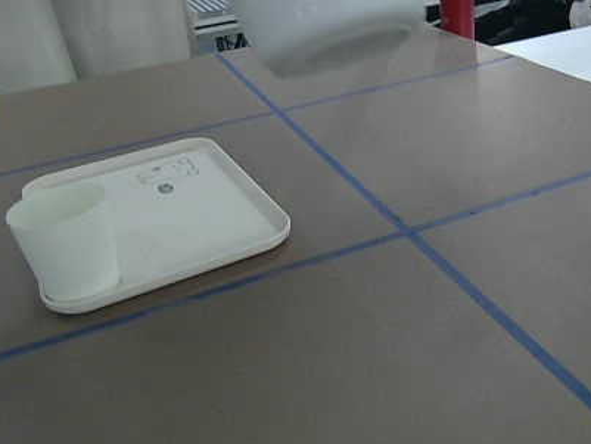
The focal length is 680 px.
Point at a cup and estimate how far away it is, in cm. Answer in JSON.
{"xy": [61, 226], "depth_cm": 52.0}
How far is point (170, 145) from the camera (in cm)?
84.9
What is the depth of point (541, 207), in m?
0.64
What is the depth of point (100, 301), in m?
0.55
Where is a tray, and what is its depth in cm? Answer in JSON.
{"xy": [189, 211], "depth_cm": 70.2}
